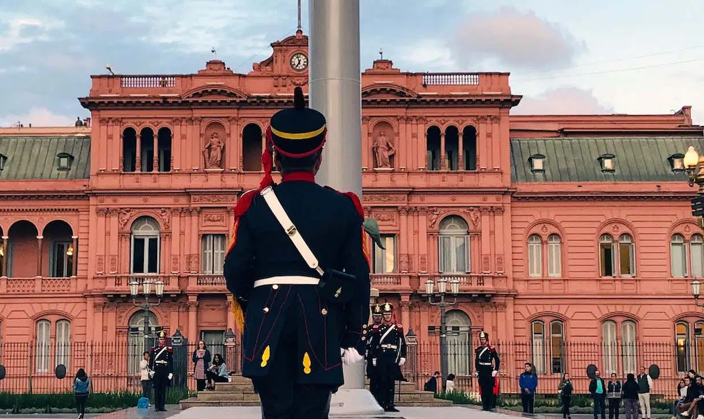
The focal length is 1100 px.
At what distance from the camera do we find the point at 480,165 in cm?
4924

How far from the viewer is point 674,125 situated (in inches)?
2295

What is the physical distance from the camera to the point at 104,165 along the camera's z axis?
48.6m

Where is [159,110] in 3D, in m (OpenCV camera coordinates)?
(-8.67, -4.46, 48.92)

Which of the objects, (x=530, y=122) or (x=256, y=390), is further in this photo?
(x=530, y=122)

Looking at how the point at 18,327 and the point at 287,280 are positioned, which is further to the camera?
the point at 18,327

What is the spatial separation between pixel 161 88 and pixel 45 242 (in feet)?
29.7

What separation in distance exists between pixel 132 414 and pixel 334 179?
12.8 meters

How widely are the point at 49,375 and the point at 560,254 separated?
23.3m

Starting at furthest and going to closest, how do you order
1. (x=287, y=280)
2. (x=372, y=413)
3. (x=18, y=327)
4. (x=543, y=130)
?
(x=543, y=130) > (x=18, y=327) > (x=372, y=413) > (x=287, y=280)

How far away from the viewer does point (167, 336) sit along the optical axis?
4252cm

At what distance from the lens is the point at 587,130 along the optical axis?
56351 mm

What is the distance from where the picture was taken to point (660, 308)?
49246mm

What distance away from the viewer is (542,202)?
164ft

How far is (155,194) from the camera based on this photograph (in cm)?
4839

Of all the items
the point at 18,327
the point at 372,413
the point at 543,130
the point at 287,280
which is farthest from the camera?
the point at 543,130

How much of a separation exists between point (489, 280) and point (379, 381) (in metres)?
27.0

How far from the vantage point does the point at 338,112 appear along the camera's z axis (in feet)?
51.7

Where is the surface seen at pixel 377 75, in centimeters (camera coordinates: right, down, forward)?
(113, -602, 4974)

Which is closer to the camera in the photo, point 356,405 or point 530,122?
point 356,405

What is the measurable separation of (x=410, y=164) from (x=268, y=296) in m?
43.0

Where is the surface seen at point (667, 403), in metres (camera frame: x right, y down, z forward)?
(10.59, 6.53, 37.45)

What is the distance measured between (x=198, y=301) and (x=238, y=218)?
41.4 m
